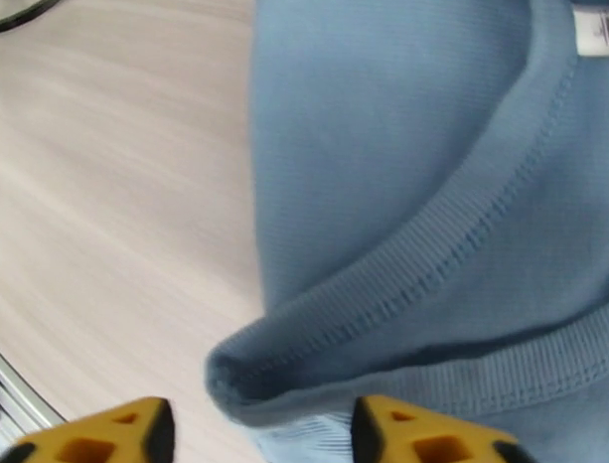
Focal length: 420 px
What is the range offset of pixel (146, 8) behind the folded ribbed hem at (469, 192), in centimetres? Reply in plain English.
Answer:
Around 3.2cm, I think.
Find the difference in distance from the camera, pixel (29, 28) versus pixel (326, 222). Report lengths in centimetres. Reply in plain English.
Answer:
3.8cm more distance.
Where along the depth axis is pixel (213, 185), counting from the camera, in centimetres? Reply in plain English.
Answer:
13.8cm.
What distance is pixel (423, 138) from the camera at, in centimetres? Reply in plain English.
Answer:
Maybe 11.0cm.
